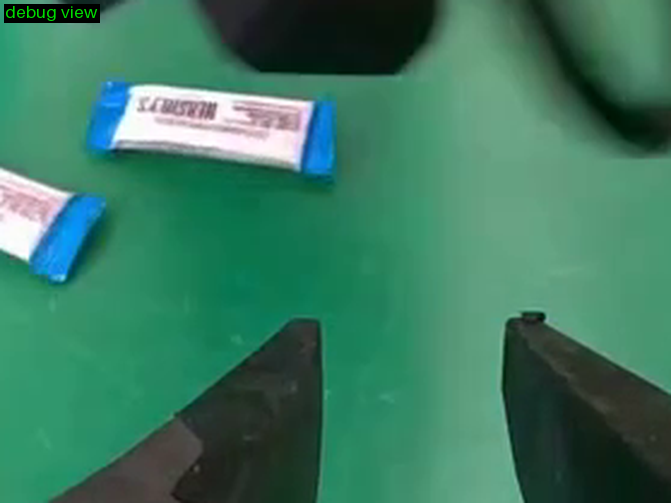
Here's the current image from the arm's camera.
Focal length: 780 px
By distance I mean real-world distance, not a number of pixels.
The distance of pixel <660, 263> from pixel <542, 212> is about 43 mm.
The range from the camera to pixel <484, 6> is 328 mm.
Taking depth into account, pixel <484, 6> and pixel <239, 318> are 172 mm apart.
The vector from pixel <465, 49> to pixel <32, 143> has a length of 177 mm.
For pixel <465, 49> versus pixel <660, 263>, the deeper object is pixel <465, 49>.
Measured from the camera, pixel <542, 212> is 279 mm away.
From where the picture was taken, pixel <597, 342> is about 255 mm away.
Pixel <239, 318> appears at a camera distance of 263 mm.
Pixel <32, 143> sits 301 mm from the camera.
